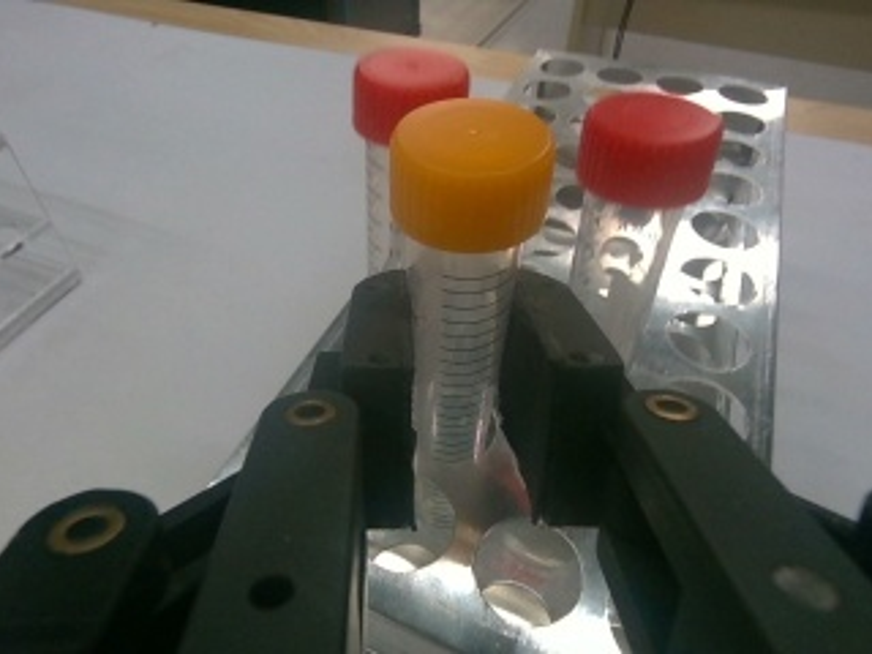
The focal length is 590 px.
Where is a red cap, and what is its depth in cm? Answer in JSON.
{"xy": [407, 77], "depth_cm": 10.2}
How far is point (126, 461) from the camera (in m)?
0.20
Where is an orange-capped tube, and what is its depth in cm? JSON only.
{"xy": [472, 145], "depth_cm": 6.2}
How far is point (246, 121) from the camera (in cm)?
36.9
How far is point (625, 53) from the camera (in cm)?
141.0
